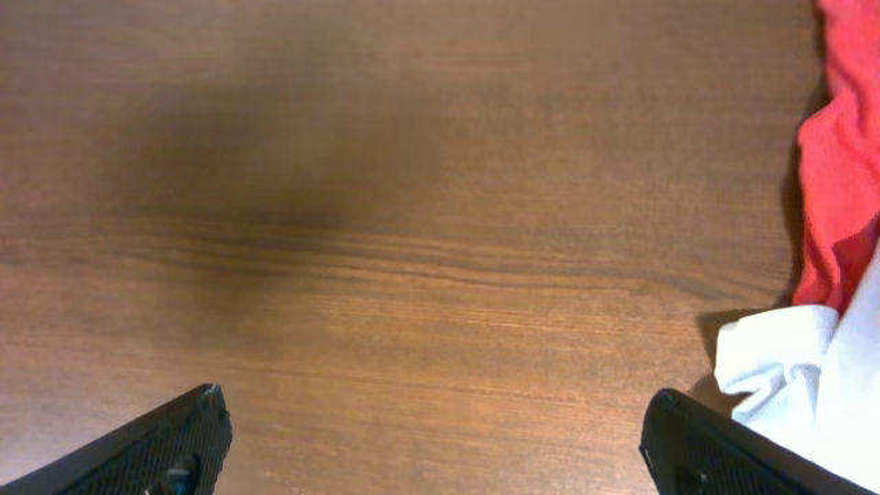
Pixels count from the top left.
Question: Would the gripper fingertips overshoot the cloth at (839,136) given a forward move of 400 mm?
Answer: Yes.

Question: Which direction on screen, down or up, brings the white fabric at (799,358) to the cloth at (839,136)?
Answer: Up.

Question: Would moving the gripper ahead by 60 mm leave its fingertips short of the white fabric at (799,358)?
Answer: Yes.

